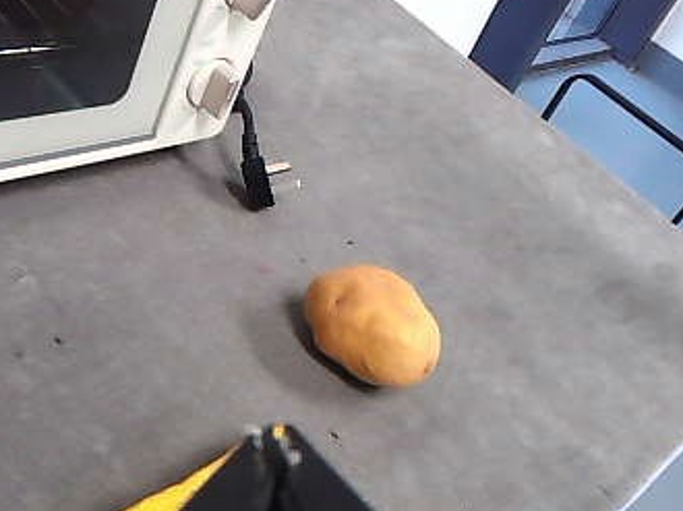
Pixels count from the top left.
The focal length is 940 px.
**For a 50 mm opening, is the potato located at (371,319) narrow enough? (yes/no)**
no

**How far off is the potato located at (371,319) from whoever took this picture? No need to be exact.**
544 mm

